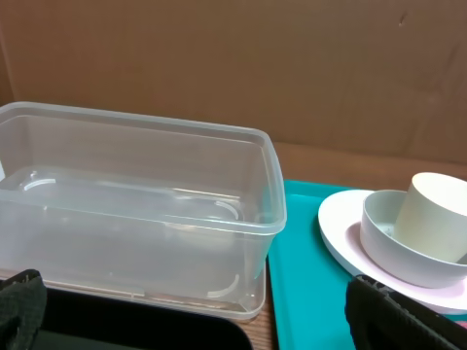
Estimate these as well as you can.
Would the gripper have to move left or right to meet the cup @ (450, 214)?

right

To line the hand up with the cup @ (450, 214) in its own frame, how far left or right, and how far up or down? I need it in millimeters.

225 millimeters to the right, then 81 millimeters down

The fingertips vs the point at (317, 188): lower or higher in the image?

lower

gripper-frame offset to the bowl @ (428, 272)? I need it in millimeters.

217 millimeters to the right, then 139 millimeters down, then 153 millimeters forward

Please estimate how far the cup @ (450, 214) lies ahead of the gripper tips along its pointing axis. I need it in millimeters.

around 164 millimeters

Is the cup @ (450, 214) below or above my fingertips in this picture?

above

